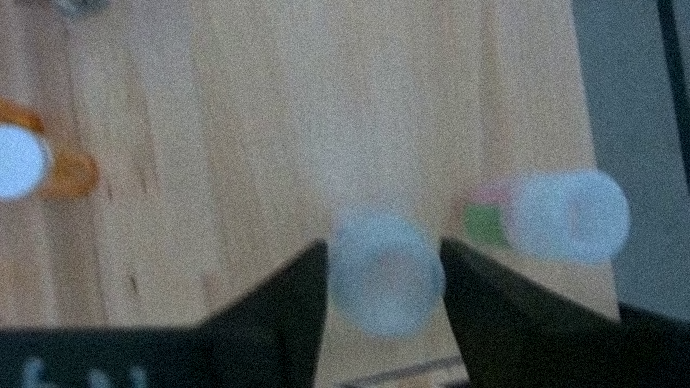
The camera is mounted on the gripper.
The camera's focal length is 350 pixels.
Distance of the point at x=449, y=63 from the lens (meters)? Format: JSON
{"answer_m": 0.174}
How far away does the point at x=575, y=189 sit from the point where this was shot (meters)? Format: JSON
{"answer_m": 0.111}
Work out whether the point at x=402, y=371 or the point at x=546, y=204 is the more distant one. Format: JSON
{"answer": "point at x=402, y=371"}
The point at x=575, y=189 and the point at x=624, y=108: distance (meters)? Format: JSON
{"answer_m": 1.269}
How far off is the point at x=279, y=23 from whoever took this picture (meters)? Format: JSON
{"answer_m": 0.162}
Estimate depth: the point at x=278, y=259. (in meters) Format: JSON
{"answer_m": 0.156}
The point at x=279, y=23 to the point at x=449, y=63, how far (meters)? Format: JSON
{"answer_m": 0.084}
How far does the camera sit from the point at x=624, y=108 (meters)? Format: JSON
{"answer_m": 1.077}
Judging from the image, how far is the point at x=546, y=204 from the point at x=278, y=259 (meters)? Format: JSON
{"answer_m": 0.107}
